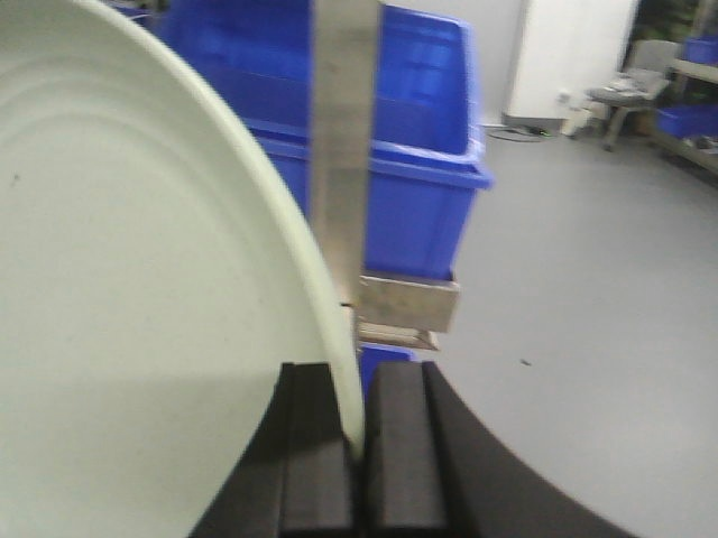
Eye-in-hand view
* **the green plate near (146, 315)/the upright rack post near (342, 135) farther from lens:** The upright rack post
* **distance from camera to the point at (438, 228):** 66.1 cm
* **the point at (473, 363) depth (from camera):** 175.9 cm
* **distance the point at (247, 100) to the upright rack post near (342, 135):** 32.2 cm
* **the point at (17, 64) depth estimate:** 15.2 cm
